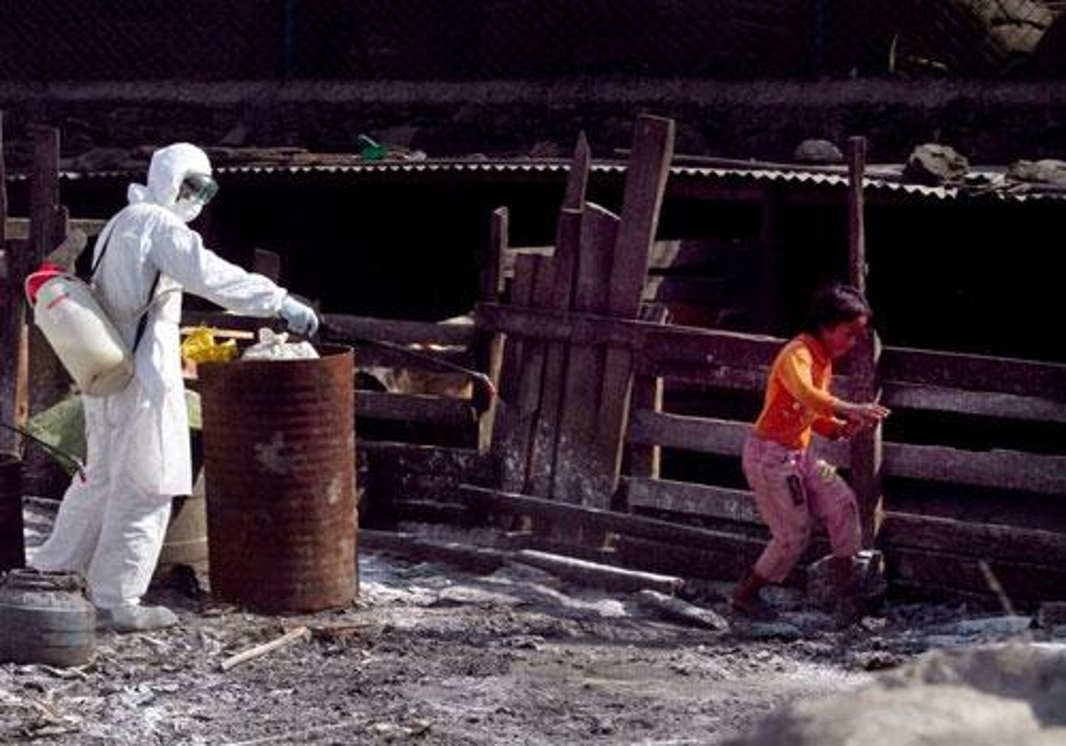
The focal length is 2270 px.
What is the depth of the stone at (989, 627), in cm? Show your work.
Opposite edges: (955, 626), (1030, 626)
Actual size ≈ 30.0 cm
Size in pixels = 1030 − 955 = 75 px
Distance from the camera = focal length × actual size / size in pixels = 2270 × 30.0 / 75 = 908.0 cm
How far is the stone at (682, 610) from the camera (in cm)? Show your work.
Opposite edges: (636, 598), (728, 624)
Actual size ≈ 40.0 cm
Size in pixels = √((728 − 636)² + (624 − 598)²) = 96 px
Distance from the camera = focal length × actual size / size in pixels = 2270 × 40.0 / 96 = 945.8 cm
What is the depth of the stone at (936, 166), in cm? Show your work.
Opposite edges: (906, 159), (969, 170)
Actual size ≈ 33.7 cm
Size in pixels = √((969 − 906)² + (170 − 159)²) = 64 px
Distance from the camera = focal length × actual size / size in pixels = 2270 × 33.7 / 64 = 1195.3 cm
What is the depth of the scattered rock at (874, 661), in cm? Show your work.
Opposite edges: (850, 663), (903, 659)
Actual size ≈ 20.1 cm
Size in pixels = √((903 − 850)² + (663 − 659)²) = 53 px
Distance from the camera = focal length × actual size / size in pixels = 2270 × 20.1 / 53 = 860.9 cm
